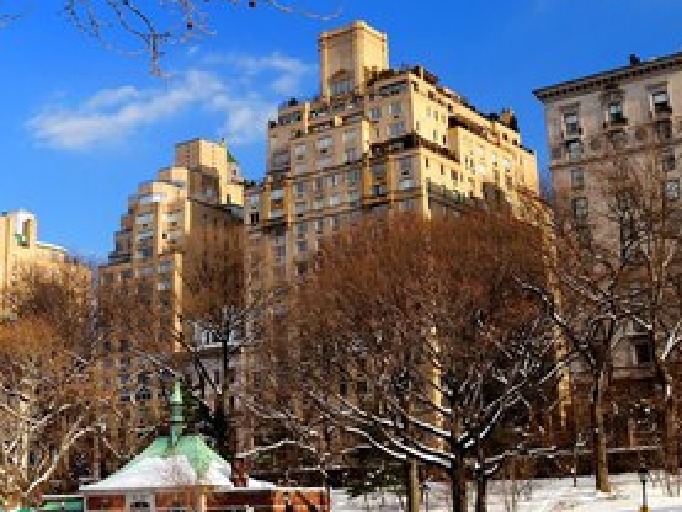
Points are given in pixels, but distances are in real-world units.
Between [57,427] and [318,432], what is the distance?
17.6 m

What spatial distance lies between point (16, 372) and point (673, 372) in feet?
107

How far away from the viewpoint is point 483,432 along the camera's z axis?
146 ft

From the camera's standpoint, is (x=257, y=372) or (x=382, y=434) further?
(x=257, y=372)

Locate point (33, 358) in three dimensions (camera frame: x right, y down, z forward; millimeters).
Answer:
(-14645, 4887, 55023)

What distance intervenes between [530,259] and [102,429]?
24061 millimetres

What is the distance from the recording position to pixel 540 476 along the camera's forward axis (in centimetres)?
6314

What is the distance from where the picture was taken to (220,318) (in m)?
66.4

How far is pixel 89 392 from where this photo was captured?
5809cm

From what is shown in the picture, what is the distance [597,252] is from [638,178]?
15.0 feet

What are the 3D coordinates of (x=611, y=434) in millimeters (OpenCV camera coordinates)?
(15903, 10475, 71741)

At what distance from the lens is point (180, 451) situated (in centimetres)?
4992

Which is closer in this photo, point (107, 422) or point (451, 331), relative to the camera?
point (451, 331)

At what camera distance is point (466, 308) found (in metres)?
47.2

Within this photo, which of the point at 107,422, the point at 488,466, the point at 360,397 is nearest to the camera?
the point at 488,466

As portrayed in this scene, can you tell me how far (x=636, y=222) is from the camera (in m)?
57.5

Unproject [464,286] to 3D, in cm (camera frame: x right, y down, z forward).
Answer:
(484, 119, 4716)

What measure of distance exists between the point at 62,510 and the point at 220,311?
60.5 ft

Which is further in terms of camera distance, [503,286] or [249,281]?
[249,281]

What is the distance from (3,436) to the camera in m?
51.8

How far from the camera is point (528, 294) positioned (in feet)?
170

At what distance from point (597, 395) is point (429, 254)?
29.7ft

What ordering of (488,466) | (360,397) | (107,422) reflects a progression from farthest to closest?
(107,422) → (360,397) → (488,466)
